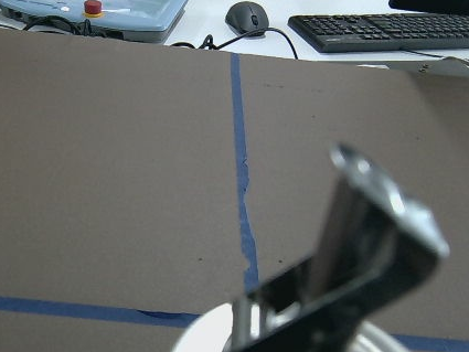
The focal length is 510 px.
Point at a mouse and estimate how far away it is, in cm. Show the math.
Location: (247, 16)
Opposite edges: (226, 22), (265, 11)
Size in the image = √((265 − 226)² + (22 − 11)²) = 41 px
Actual size ≈ 7.2 cm
Depth = focal length × actual size / size in the image = 510 × 7.2 / 41 = 89.6 cm
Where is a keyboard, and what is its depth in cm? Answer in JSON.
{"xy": [384, 32], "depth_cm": 95.1}
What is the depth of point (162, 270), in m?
0.33
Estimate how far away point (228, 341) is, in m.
0.18
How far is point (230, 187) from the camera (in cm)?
40.8
